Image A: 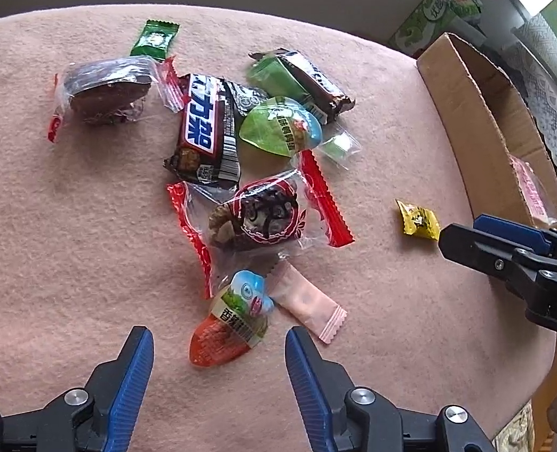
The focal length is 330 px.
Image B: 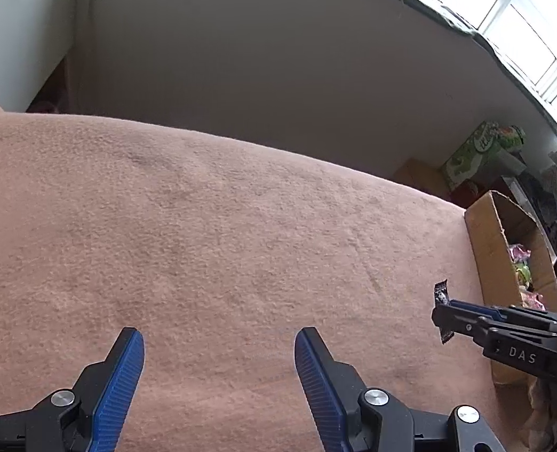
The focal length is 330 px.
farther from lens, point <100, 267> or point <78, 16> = point <78, 16>
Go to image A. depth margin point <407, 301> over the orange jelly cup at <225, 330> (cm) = 7.1
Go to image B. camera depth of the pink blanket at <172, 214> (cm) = 25.3
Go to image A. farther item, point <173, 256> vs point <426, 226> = point <426, 226>
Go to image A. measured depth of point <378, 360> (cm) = 17.9
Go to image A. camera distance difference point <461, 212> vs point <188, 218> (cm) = 12.1
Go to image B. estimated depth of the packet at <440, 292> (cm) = 25.8
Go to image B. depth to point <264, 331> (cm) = 23.3
